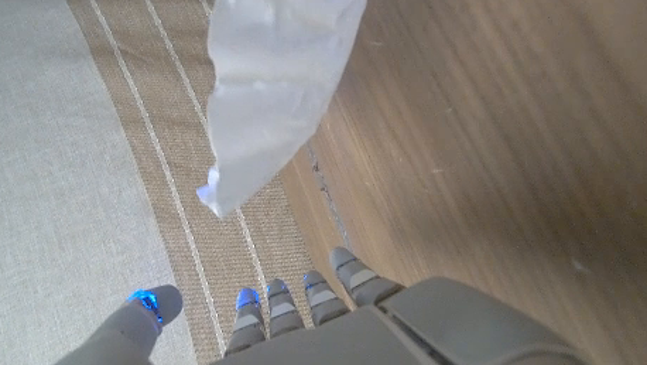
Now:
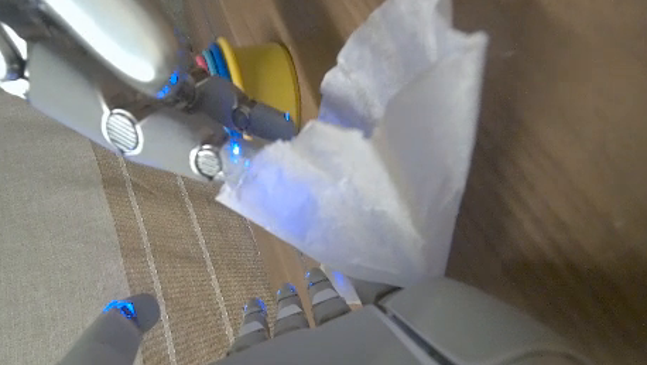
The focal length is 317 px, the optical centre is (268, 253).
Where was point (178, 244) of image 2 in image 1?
[175, 110]
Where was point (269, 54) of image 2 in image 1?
out of view
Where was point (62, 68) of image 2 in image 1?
out of view
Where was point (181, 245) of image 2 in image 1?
[178, 111]
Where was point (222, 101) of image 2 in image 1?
out of view
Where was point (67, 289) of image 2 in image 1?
[78, 162]
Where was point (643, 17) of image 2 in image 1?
out of view
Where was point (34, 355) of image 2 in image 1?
[62, 221]
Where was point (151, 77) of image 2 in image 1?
out of view
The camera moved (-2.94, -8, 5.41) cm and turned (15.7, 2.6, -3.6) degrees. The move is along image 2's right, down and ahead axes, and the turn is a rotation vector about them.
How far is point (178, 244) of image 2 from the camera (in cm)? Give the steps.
In image 1: (175, 110)
Lens distortion: small, but non-square pixels can throw off triangulation
Depth ≈ 64.7 cm
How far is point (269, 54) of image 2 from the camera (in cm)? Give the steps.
In image 1: out of view, so can't triangulate
Depth ≈ 22.8 cm
